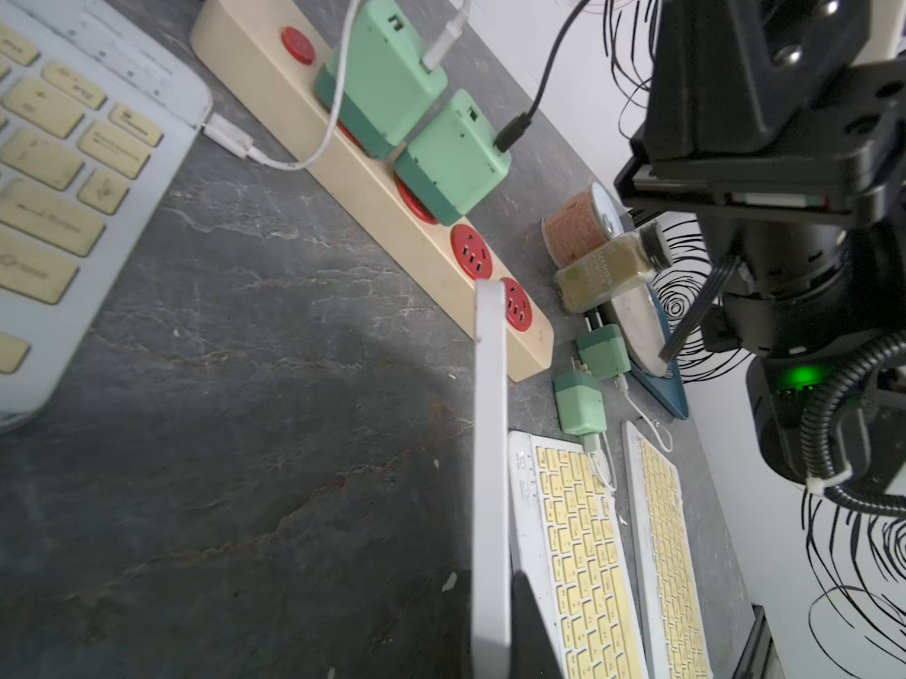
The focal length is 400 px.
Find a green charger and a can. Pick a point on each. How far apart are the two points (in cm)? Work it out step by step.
Green charger: at (392, 90), depth ≈ 17.2 cm
Can: at (586, 223), depth ≈ 39.9 cm
Difference across the image ≈ 13.8 cm
Depth difference = 39.9 - 17.2 = 22.7 cm
Straight-line distance = sqrt(difference across the image^2 + depth difference^2) = sqrt(13.8^2 + 22.7^2) = 26.6 cm
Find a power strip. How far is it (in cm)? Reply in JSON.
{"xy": [238, 28], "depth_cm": 16.5}
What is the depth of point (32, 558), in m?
0.099
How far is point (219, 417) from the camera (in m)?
0.139
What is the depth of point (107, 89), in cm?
14.1
